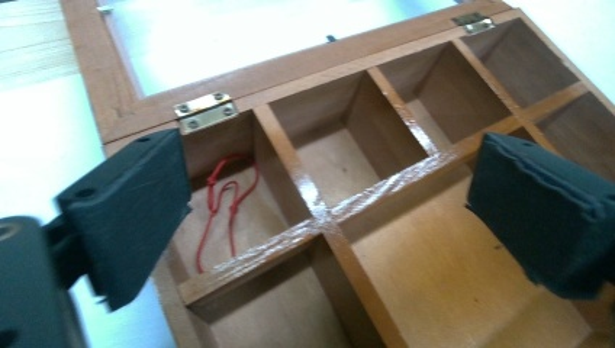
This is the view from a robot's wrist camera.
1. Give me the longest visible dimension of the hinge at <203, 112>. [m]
0.024 m.
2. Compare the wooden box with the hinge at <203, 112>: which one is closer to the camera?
The hinge.
